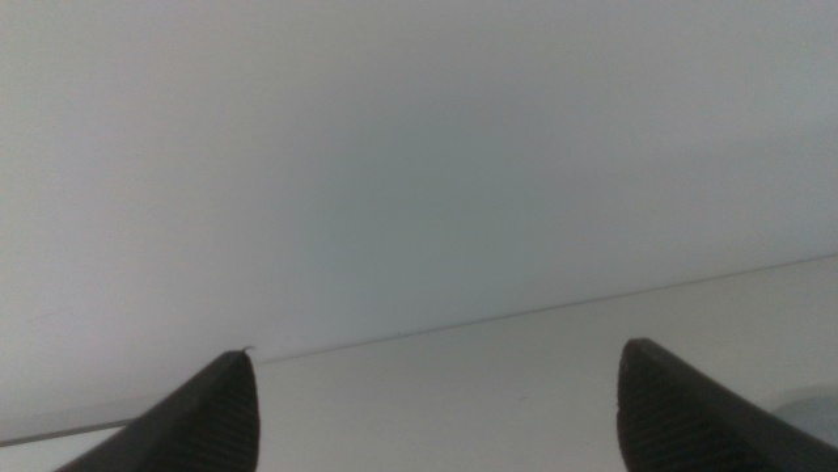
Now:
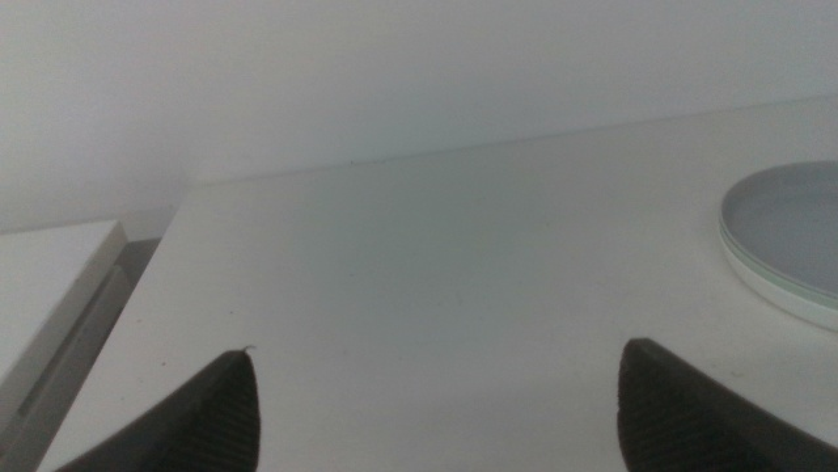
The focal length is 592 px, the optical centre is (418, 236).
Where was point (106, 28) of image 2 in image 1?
[187, 261]
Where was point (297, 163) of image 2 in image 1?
[358, 342]
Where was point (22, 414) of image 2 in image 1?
out of view
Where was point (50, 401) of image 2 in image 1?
out of view
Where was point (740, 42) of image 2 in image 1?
[764, 220]
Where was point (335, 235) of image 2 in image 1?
[404, 449]
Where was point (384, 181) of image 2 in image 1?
[439, 369]
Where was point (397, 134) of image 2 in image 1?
[447, 315]
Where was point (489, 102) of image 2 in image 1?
[530, 285]
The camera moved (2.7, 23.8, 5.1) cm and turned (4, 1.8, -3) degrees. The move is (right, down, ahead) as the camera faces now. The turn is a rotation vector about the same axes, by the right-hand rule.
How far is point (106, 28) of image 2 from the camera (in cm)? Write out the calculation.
In image 1: (187, 261)
Lens distortion: small
With the camera's turn undone = (187, 261) rotated by (-4, -1.8, 3) degrees = (162, 290)
Parallax in y = 290 − 28 = 262 px
Pixels from centre = 290 − 236 = 54 px
Depth = (focal length × move down − pixels from centre × move ahead) / parallax = (592 × 23.8 − 54 × 5.1) / 262 = (14089.6 − 275.4) / 262 = 13814.2 / 262 = 52.7 cm
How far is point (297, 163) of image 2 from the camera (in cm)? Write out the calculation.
In image 1: (358, 342)
Lens distortion: small
With the camera's turn undone = (358, 342) rotated by (-4, -1.8, 3) degrees = (331, 382)
Parallax in y = 382 − 163 = 219 px
Pixels from centre = 382 − 236 = 146 px
Depth = (focal length × move down − pixels from centre × move ahead) / parallax = (592 × 23.8 − 146 × 5.1) / 219 = (14089.6 − 744.6) / 219 = 13345 / 219 = 60.9 cm
